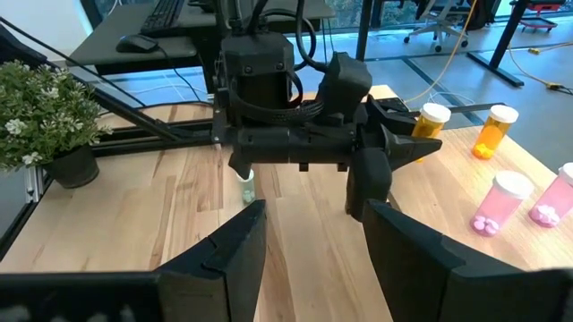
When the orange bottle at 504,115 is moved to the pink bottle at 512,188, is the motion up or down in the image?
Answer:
Down
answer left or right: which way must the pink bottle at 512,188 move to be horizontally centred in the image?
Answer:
Left
